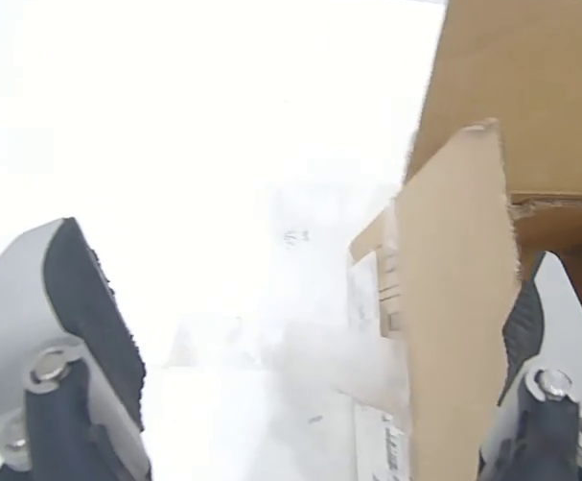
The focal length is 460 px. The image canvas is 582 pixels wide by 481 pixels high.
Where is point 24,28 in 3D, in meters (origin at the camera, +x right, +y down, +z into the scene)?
(-0.263, -0.209, 0.452)

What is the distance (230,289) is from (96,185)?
0.515ft

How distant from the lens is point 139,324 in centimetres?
40.7

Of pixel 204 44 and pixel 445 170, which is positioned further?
pixel 204 44

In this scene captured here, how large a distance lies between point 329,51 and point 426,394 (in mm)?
371

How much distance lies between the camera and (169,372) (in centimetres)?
40.1

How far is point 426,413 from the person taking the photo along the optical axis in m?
0.242

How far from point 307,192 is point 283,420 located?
211mm

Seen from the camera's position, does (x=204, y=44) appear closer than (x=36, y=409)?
No

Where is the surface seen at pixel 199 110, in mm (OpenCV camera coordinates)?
(-89, -127, 453)

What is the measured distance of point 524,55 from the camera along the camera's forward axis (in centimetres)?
23.8

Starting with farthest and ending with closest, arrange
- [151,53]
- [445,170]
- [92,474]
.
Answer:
[151,53]
[445,170]
[92,474]

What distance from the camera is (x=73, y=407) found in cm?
7.8

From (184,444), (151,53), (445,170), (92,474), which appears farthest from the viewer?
(151,53)

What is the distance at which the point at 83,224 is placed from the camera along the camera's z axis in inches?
16.55

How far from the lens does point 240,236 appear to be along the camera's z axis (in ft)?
1.416

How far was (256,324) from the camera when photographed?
0.417 m

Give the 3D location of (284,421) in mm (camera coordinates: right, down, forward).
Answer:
(-6, 159, 402)

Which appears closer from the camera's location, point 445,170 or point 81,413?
point 81,413

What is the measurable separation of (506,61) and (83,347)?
24.7 cm

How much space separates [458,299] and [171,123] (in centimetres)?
34.0

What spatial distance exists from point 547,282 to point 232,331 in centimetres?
33.7

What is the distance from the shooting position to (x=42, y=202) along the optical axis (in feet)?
1.378
